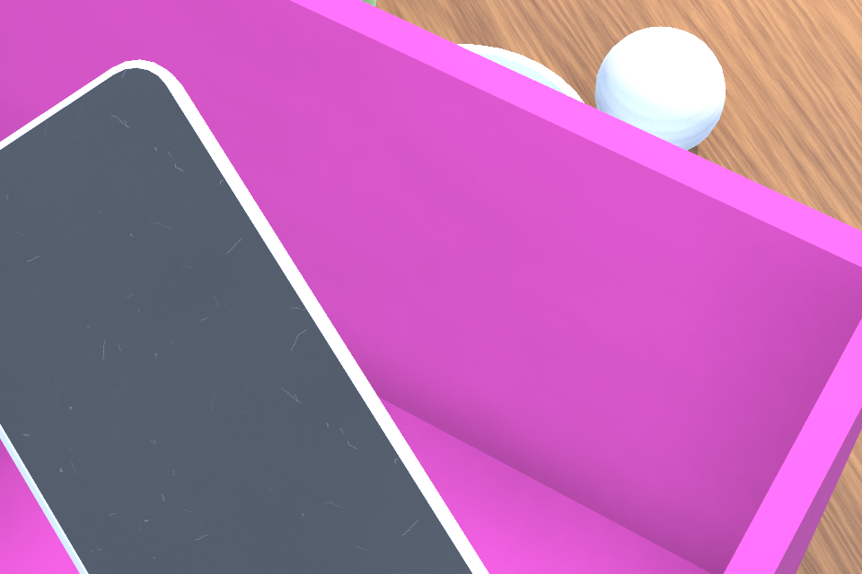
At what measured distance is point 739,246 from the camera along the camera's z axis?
34.5 centimetres

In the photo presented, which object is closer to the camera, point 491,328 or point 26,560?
point 491,328

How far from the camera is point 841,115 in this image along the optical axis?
0.558 m

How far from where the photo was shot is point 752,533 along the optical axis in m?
0.302

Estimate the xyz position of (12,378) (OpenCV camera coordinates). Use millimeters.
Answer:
(-84, 18, 351)

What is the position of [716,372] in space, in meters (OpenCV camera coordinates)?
(0.063, 0.019, 0.389)

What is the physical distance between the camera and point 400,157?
390mm

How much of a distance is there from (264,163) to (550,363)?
3.36 inches

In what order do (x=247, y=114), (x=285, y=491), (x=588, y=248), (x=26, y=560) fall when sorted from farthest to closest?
(x=26, y=560) > (x=247, y=114) > (x=588, y=248) > (x=285, y=491)

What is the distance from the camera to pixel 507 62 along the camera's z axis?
1.772 ft

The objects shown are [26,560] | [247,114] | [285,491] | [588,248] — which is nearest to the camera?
[285,491]

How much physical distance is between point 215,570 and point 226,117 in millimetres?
123

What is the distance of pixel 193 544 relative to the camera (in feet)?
1.125

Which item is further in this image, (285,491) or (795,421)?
(795,421)

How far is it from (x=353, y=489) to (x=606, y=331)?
8.7 centimetres

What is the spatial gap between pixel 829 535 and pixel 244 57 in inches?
8.46

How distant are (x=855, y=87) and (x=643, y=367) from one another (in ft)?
0.653

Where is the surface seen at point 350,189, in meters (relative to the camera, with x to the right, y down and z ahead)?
(-0.019, -0.023, 0.414)

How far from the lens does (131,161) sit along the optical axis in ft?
1.155

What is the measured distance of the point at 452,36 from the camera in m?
0.576

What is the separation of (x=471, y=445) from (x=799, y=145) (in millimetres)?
149

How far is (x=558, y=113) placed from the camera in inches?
13.70

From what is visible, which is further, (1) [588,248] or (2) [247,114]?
(2) [247,114]
